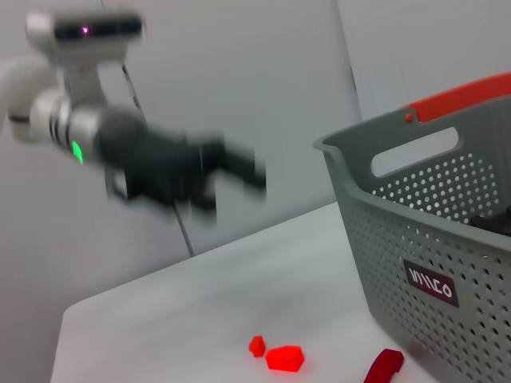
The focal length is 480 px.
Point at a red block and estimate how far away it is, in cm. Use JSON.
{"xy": [286, 358], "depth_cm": 47.6}
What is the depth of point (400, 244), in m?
0.37
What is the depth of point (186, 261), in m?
0.84
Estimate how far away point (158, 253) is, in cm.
87.5
